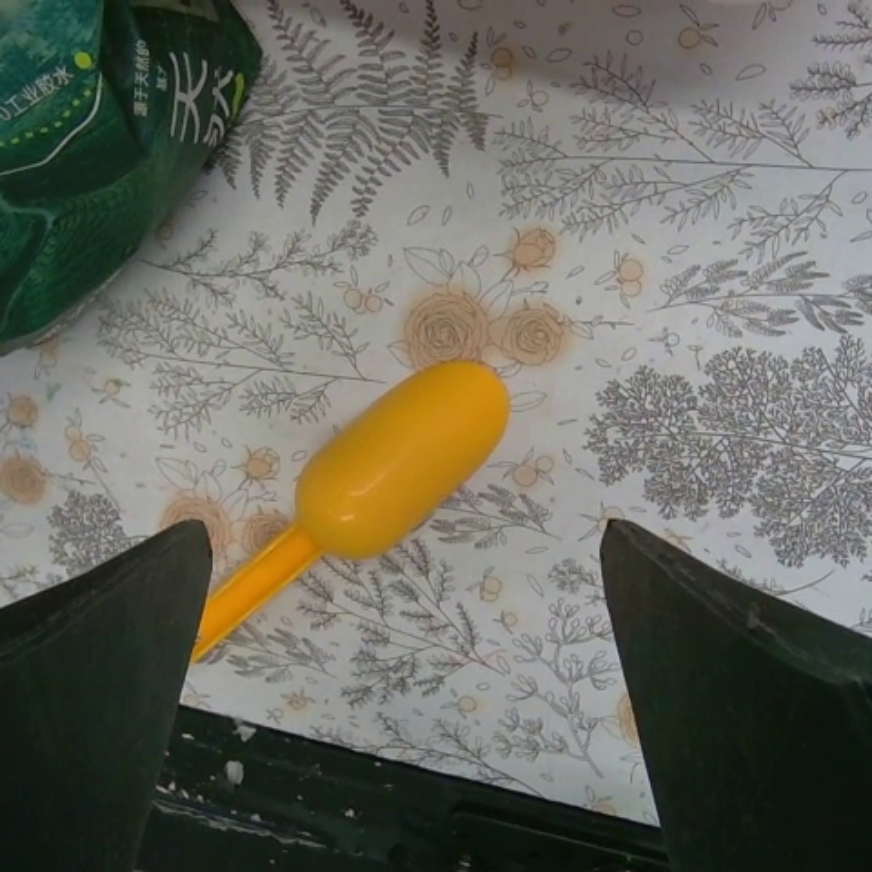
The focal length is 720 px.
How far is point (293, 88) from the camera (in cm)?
33.0
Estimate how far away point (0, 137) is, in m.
0.232
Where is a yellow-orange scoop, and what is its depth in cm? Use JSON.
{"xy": [384, 473], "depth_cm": 32.6}
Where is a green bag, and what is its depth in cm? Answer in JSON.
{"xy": [13, 137], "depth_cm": 23.3}
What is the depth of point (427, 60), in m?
0.317
